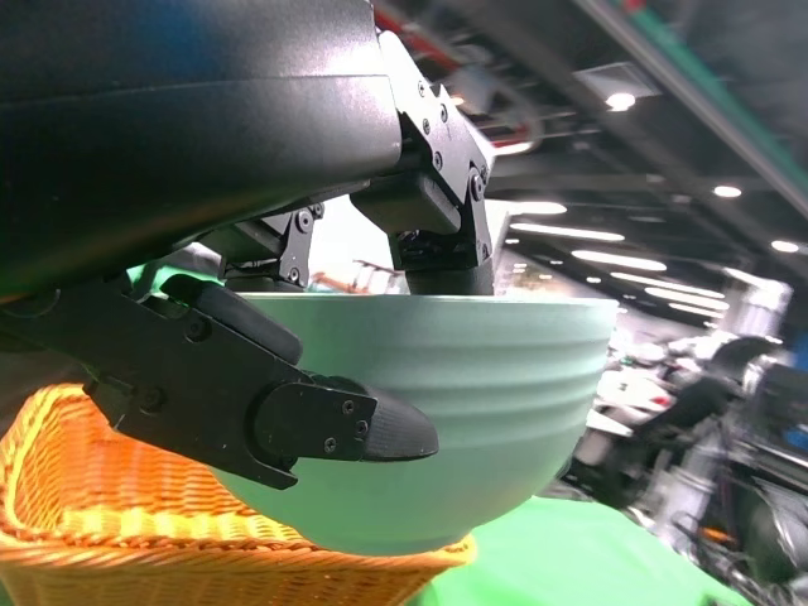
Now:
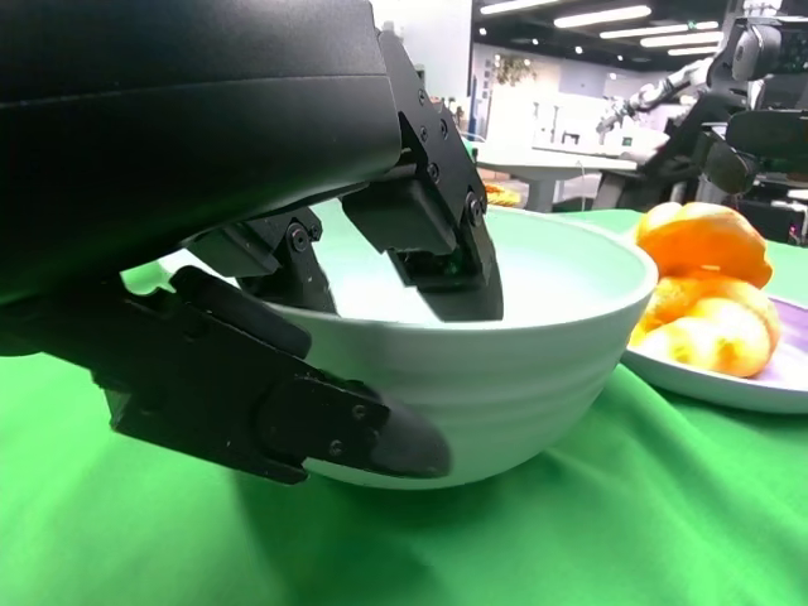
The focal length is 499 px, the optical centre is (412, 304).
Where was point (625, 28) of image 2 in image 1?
[636, 274]
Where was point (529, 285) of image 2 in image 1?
out of view
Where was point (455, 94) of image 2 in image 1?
hidden
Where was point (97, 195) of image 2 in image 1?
on the gripper
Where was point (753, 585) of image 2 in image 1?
out of view
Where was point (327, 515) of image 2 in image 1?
out of view
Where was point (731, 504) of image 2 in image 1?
out of view
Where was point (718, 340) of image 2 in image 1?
out of view
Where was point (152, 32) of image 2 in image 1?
on the gripper
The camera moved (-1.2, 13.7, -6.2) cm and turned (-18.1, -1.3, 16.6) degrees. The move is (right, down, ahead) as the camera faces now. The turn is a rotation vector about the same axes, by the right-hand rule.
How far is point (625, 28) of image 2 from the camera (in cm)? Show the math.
In image 1: (636, 274)
Lens distortion: small
Without the rotation = (636, 274) rotated by (18.1, 1.3, -16.6) degrees = (628, 34)
Shift in y = 34 − 28 = 6 px, too small to triangulate
Depth by eye ≈ 441.4 cm
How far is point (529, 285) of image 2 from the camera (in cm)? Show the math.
In image 1: out of view, so can't triangulate
Depth by eye ≈ 31.6 cm
